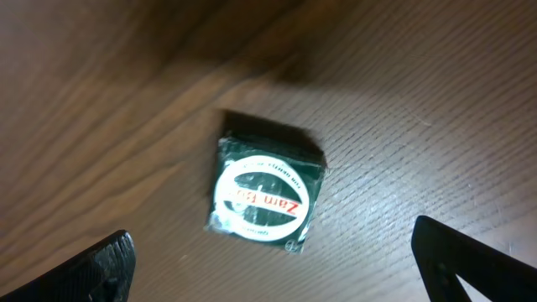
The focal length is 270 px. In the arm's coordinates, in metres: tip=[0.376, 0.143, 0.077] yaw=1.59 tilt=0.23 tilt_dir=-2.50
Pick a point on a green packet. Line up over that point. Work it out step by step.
Green packet: pixel (269, 173)
Spot straight below the gripper: (281, 184)
Error right in the image: about -0.007 m
Error up in the image: about 0.007 m
Image right, in the arm's axes = (cos(yaw), sin(yaw)) = (cos(1.59), sin(1.59)) = (-0.019, 1.000)
Image up, in the arm's axes = (-sin(yaw), cos(yaw)) = (-1.000, -0.019)
Move = error right * image right + error up * image up = -0.007 * (-0.019, 1.000) + 0.007 * (-1.000, -0.019) = (-0.007, -0.007) m
Goal = tip + move = (0.376, 0.143) + (-0.007, -0.007) = (0.369, 0.136) m
Length of the move = sqrt((-0.007)^2 + (-0.007)^2) = 0.010 m
Lined up before moving (within 0.02 m)? 0.010 < 0.02, so yes
